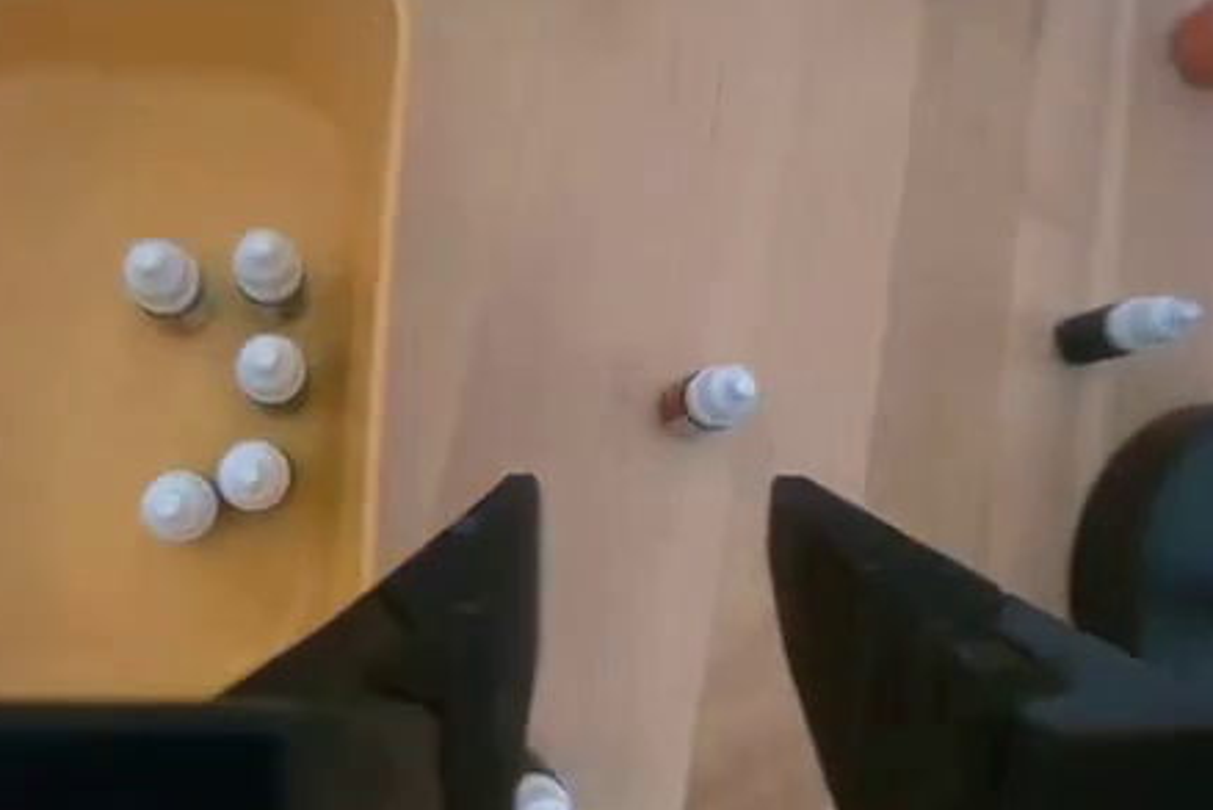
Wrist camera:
For the cap at <258, 465>, the width is 1.9 cm.
Measured from the camera, the yellow bin is 26.2 cm away.
